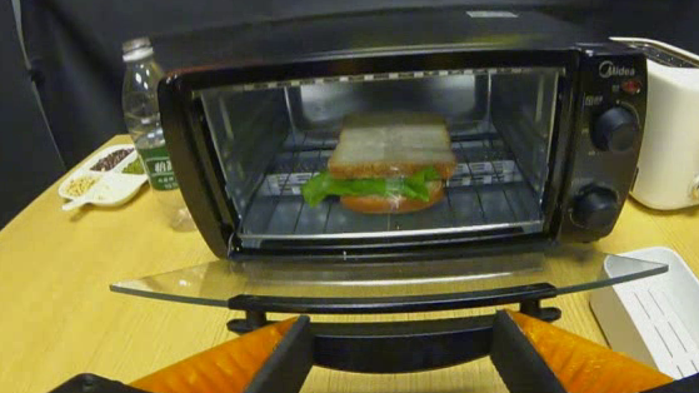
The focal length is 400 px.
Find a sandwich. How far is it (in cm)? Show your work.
Position in the image: (393, 162)
Endpoints: (328, 162), (455, 162)
Apparent size = 455 - 328 = 127 px
Actual size: about 9.8 cm
Depth = focal length * actual size / apparent size = 400 * 9.8 / 127 = 30.9 cm
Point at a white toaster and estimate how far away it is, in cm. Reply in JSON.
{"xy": [698, 89], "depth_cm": 27.0}
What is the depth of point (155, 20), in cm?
57.6
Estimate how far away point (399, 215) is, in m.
0.303
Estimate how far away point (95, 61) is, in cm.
59.4
